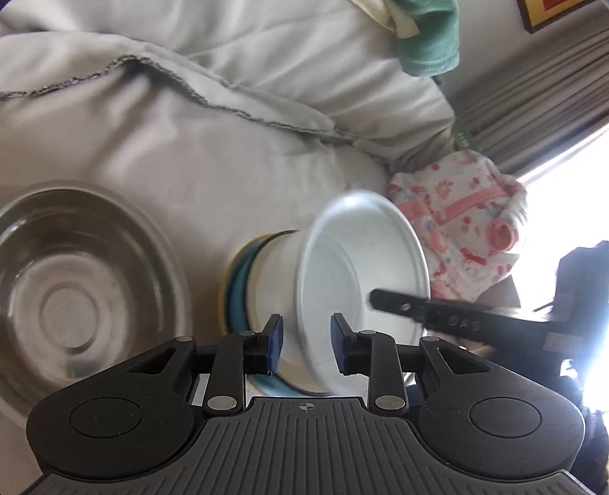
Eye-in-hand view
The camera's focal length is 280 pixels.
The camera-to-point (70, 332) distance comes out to 151mm.
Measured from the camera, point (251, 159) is 377mm away.
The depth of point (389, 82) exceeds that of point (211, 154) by 205mm.
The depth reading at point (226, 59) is 380mm.
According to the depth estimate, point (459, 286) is 602mm from the camera.
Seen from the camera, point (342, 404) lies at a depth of 61mm.
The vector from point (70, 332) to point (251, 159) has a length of 310mm.
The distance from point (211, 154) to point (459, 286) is 590mm.
